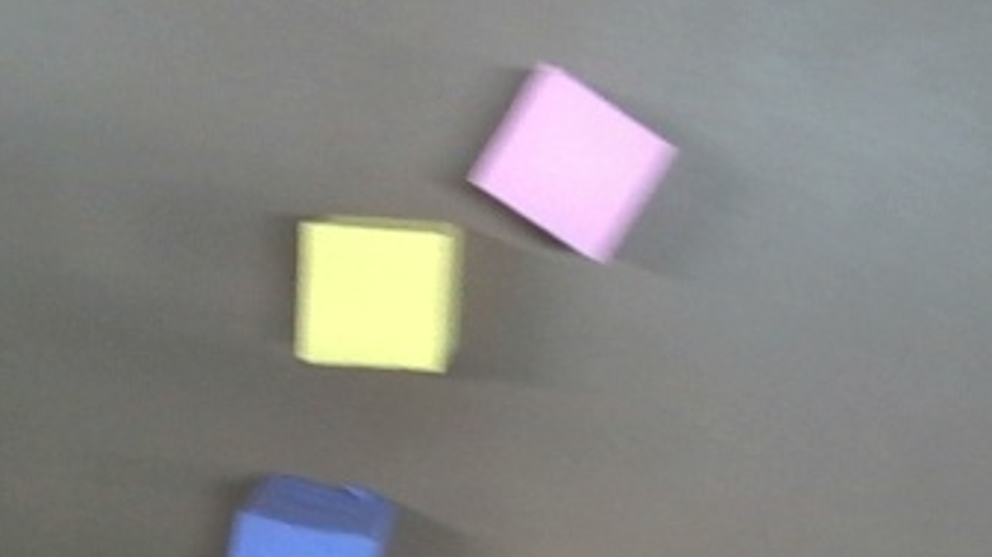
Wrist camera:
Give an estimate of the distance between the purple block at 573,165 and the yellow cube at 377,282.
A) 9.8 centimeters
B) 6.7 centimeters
A
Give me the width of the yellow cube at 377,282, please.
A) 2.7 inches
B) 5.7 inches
A
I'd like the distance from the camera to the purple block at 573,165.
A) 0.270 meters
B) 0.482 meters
B
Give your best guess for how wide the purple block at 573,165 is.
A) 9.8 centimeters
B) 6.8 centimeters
B
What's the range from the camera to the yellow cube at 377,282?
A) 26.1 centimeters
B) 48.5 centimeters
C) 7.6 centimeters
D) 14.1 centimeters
B
